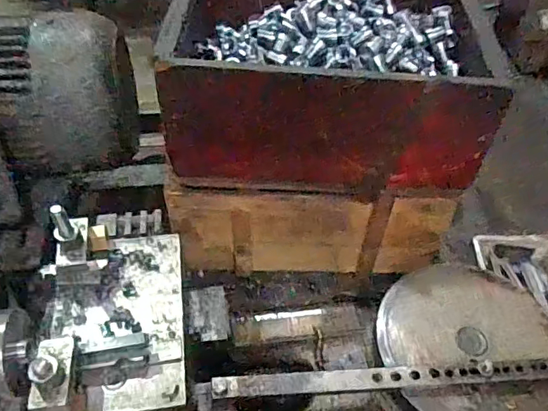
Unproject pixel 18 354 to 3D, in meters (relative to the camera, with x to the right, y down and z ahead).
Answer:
(-0.195, 0.115, 0.385)

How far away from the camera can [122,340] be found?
0.422 metres

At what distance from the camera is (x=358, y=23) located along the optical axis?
1.952 ft

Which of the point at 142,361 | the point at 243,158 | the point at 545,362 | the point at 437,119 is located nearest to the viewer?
the point at 142,361

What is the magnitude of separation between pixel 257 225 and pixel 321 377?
238 mm

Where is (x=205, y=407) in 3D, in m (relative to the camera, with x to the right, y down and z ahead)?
(-0.061, 0.181, 0.442)

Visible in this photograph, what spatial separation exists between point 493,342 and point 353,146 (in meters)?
0.249

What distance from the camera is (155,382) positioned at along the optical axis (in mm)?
401

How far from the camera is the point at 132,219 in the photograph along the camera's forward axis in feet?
1.808

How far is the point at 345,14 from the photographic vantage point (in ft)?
2.001

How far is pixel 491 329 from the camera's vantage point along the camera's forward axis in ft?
1.645

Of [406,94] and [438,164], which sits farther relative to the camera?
[438,164]

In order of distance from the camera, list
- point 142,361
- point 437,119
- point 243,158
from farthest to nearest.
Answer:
point 243,158 > point 437,119 > point 142,361

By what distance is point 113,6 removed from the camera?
3.629 ft

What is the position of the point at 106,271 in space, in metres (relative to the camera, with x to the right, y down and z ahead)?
(-0.153, 0.061, 0.463)

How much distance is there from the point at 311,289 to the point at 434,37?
1.165ft

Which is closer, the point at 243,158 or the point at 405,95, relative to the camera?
the point at 405,95

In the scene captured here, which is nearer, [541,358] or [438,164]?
[541,358]

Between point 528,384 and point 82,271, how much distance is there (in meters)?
0.424

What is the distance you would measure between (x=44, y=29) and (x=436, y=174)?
1.556ft

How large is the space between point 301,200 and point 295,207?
0.043 ft

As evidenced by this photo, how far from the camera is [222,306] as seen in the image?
0.515 meters

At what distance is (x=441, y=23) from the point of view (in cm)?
61.1
